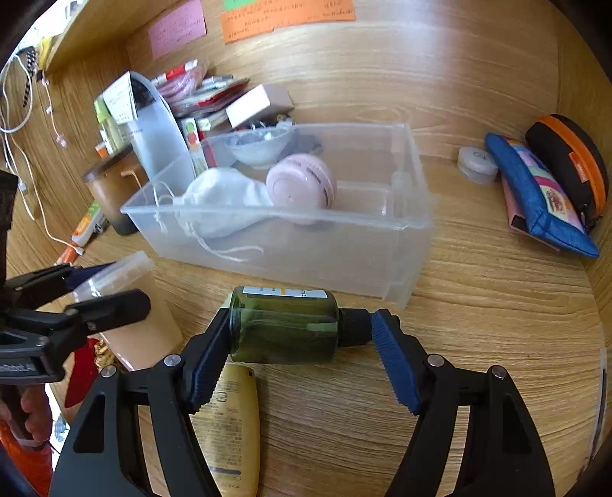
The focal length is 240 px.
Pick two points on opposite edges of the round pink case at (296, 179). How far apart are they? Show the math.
Real size ≈ 6.0 cm
Edges: (266, 179), (335, 181)
Size in the image = sqrt((335 - 266)^2 + (181 - 179)^2) = 69 px
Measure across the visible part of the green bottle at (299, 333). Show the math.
Real size ≈ 3.7 cm
Edges: (298, 363), (301, 289)
Size in the image = sqrt((301 - 298)^2 + (363 - 289)^2) = 74 px
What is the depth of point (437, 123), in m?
0.262
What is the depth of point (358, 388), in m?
0.122
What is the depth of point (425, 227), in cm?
9.9
